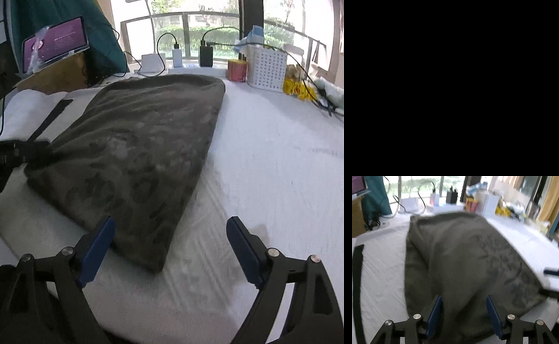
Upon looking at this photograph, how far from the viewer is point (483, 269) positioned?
0.539 feet

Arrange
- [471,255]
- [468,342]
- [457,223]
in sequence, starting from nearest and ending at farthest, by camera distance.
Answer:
1. [468,342]
2. [471,255]
3. [457,223]

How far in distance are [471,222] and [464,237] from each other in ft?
0.360

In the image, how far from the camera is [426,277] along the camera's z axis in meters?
0.152

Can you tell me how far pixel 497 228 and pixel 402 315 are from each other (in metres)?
0.389

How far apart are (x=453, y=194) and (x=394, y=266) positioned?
39.1cm

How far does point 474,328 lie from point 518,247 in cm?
27.6

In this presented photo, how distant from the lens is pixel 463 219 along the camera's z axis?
0.314m

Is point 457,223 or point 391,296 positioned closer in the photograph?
point 391,296

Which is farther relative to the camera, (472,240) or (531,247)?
(531,247)

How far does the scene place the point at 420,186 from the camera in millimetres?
1426

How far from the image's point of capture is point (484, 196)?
39.6cm

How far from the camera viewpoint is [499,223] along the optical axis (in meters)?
0.399

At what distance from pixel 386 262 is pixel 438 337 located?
0.538 feet

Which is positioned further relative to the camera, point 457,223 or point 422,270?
point 457,223

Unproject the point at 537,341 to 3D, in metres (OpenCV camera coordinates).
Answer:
(0.053, 0.052, 0.034)

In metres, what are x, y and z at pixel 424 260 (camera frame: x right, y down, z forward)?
(-0.054, -0.001, 0.175)

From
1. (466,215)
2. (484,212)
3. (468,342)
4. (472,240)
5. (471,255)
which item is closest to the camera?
(468,342)

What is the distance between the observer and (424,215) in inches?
14.07

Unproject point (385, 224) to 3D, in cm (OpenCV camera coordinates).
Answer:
(-24.4, -12.8, 28.1)

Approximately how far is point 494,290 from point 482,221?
0.261 m

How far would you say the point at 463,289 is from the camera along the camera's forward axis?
0.425 feet

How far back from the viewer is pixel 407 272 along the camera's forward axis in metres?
0.156
